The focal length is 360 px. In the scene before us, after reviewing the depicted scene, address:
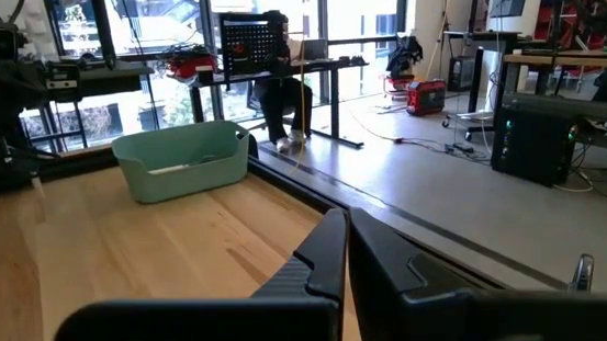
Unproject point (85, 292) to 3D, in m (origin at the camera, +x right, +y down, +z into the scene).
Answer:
(-0.221, 0.123, 0.366)

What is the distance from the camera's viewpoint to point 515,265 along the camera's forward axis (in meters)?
1.707

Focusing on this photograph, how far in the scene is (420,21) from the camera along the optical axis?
467.0 centimetres

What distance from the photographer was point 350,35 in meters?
4.643

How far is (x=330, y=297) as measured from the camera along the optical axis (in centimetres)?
5.7

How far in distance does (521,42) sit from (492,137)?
892 millimetres

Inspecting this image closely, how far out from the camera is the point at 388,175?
108.98 inches

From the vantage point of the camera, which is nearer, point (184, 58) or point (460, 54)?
point (184, 58)

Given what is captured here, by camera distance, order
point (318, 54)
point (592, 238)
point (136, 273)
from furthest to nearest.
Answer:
point (318, 54) > point (592, 238) > point (136, 273)

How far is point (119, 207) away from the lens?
535mm

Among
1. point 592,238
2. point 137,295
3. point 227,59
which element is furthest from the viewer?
point 227,59

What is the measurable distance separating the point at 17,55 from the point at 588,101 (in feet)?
9.987

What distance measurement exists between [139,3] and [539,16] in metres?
3.606

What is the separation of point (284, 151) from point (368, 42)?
2363 mm

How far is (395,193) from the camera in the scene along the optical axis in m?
2.482

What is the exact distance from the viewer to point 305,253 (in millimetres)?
74

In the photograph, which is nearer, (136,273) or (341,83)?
(136,273)

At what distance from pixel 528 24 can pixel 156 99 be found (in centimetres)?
338.0

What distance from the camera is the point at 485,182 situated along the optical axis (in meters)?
2.589

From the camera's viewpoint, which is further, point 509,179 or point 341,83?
point 341,83

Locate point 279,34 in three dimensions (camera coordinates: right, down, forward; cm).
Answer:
(-17.1, -97.0, 251.6)

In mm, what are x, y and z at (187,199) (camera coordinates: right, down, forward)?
(-180, 44, 557)

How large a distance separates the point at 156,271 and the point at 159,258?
2.4cm
